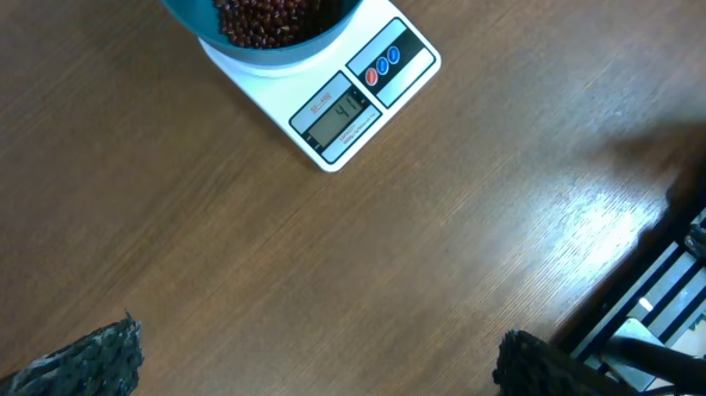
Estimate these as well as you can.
Query: How much left-right adjustment before the fingers are lined up with the scale seen at (349, 110)? Roughly is fine.
Result: Right: 21 mm
Query: Tell me the along-axis distance from the gripper's tips to the scale seen at (349, 110). Roughly is fine.
Result: 284 mm
